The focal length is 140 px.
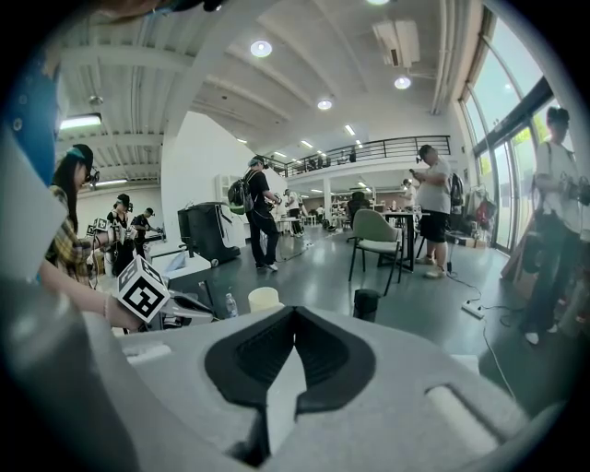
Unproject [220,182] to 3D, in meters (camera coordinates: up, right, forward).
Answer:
(1.387, -1.900, 3.079)

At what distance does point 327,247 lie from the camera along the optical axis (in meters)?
2.994

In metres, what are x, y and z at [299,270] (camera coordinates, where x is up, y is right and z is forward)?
(-0.459, 0.027, 1.913)

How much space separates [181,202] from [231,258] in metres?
1.457

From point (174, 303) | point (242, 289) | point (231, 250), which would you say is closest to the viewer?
point (174, 303)

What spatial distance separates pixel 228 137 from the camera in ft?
10.374

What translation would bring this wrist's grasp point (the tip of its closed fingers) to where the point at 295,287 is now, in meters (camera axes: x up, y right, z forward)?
(-0.493, -0.012, 1.382)

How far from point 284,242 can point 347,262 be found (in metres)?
1.930

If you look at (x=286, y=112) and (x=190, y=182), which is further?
(x=286, y=112)

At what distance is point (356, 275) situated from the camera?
162.5 cm

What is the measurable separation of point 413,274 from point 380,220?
1050 millimetres

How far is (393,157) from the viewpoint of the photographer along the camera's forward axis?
4081 mm

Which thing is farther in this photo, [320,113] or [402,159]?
[320,113]

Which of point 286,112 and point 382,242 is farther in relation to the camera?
point 286,112

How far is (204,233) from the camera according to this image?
196.1cm

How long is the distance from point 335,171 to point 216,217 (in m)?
5.099

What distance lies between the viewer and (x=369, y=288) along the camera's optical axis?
4.321ft

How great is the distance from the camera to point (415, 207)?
1348 millimetres

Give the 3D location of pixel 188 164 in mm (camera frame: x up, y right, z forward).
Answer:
(1597, -2366, 2374)

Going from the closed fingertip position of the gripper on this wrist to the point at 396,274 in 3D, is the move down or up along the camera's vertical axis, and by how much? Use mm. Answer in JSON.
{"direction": "down", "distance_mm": 405}

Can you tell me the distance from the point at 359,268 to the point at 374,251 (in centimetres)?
62.0

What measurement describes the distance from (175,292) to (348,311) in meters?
1.160

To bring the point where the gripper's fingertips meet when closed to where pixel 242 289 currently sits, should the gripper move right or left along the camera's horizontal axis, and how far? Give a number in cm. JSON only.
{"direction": "left", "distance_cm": 61.1}

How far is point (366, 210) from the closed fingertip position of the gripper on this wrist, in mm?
1212

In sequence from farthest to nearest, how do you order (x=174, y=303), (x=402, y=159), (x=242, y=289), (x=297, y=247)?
(x=402, y=159) → (x=297, y=247) → (x=242, y=289) → (x=174, y=303)

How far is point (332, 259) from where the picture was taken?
2251 mm

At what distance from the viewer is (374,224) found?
1103 millimetres
